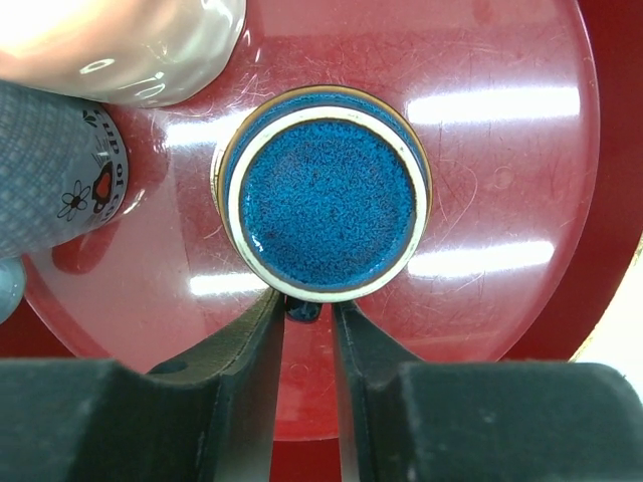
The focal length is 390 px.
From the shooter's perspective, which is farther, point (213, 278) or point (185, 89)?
point (213, 278)

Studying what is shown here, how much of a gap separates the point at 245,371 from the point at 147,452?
0.03 m

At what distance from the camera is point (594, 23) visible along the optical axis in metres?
0.16

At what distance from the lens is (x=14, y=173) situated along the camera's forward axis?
0.374ft

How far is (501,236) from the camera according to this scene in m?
0.19

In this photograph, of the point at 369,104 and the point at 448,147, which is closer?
the point at 369,104

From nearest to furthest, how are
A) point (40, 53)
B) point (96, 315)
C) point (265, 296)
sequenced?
point (40, 53) → point (265, 296) → point (96, 315)

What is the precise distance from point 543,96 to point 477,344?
0.12 metres

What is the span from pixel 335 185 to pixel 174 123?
10.1 centimetres

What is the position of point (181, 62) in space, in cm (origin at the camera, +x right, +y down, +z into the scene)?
(-4.6, -5.8, 12.5)

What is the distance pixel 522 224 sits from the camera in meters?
0.18

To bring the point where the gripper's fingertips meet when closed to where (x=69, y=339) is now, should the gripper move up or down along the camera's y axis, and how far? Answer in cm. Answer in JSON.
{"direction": "down", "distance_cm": 2.8}

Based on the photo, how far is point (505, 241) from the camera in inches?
7.33

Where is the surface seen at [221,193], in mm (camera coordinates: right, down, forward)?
(-28, -15, 109)

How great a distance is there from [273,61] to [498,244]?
131 mm

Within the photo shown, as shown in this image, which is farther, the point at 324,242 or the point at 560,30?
the point at 560,30

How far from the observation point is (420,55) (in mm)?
164

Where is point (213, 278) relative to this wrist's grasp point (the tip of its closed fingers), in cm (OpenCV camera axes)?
(-4.7, -0.3, 4.0)

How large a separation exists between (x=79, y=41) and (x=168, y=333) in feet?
0.47

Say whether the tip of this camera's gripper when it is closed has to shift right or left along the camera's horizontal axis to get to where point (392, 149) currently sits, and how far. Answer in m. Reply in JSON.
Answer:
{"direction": "right", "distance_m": 0.024}

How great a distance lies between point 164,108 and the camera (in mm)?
168

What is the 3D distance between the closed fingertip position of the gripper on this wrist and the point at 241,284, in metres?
0.05

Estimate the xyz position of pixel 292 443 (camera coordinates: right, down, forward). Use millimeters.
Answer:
(-17, 107, 212)

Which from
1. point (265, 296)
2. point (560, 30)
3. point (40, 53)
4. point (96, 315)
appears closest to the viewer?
point (40, 53)

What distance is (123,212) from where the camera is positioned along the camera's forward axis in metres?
0.18

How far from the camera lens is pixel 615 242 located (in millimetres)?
171
